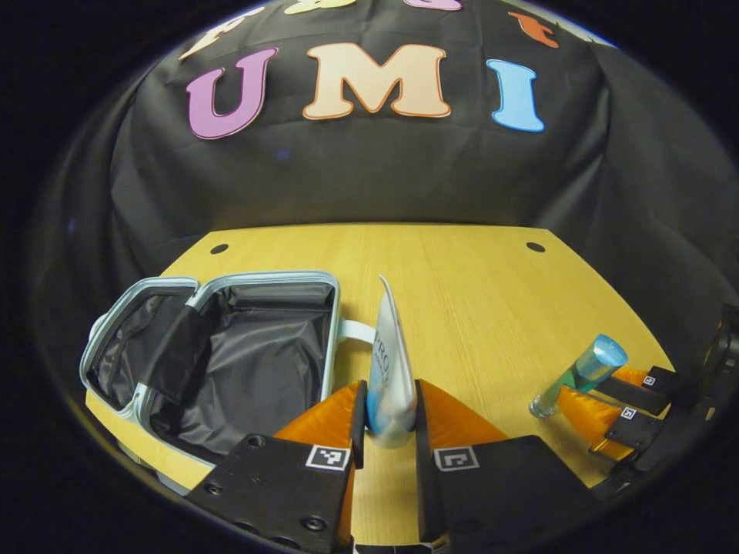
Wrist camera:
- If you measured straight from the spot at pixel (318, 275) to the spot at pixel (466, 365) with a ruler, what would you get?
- 23.6 centimeters
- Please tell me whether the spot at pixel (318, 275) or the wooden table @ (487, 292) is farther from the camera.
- the wooden table @ (487, 292)
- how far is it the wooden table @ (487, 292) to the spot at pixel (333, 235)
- 39.8 centimeters
